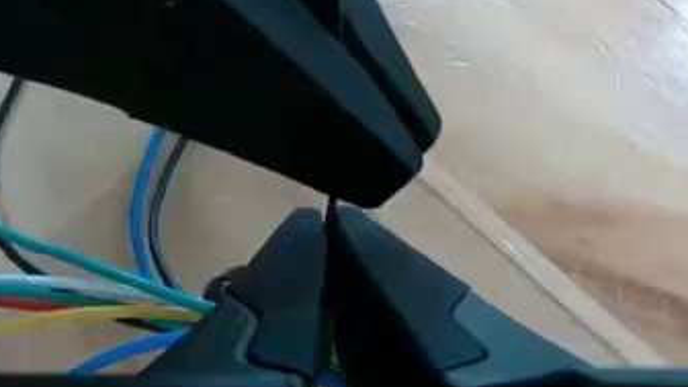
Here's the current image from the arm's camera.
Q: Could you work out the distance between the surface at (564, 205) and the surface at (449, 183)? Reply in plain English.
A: The 3D distance between the surface at (564, 205) and the surface at (449, 183) comes to 27 mm.
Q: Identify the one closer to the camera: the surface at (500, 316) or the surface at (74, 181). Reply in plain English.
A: Comparing the surface at (500, 316) and the surface at (74, 181), the smaller distance from the camera belongs to the surface at (500, 316).
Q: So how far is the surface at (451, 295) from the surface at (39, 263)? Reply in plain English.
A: In the real scene, the surface at (451, 295) and the surface at (39, 263) are separated by 115 mm, point to point.
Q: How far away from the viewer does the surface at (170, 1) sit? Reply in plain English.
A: The surface at (170, 1) is at a depth of 71 mm.
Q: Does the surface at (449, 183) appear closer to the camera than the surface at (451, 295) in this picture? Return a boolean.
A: false
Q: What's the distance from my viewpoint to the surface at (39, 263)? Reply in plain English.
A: The surface at (39, 263) appears at a camera distance of 155 mm.
